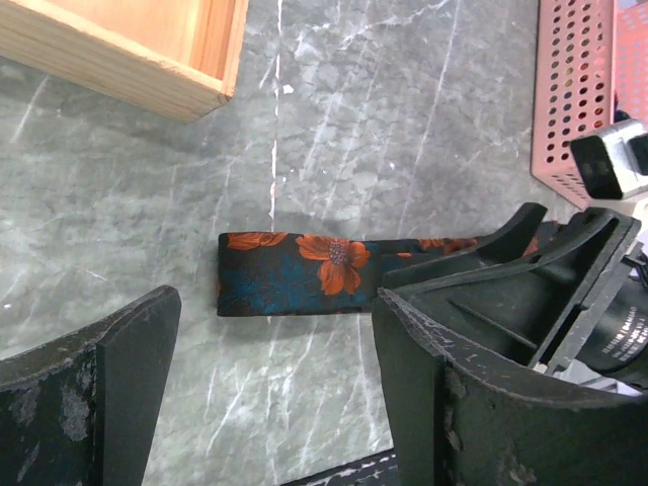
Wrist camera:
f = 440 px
| nearer to lens (the spot at pixel (339, 422) / the spot at pixel (245, 399)) | The spot at pixel (245, 399) |
| greater camera distance (the spot at pixel (260, 139), the spot at pixel (109, 178)) | The spot at pixel (260, 139) |
| the spot at pixel (305, 241) depth | 22.6 centimetres |
| measured depth of the spot at pixel (483, 318) | 23.6 centimetres |
| Euclidean distance the spot at pixel (109, 178) to the spot at pixel (185, 305) | 7.7 centimetres |
